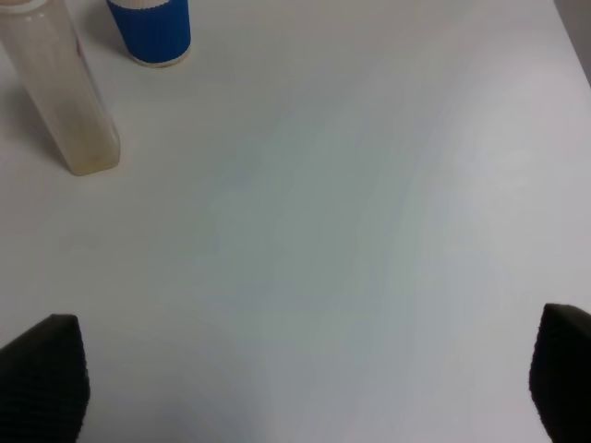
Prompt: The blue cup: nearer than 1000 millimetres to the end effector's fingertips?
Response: yes

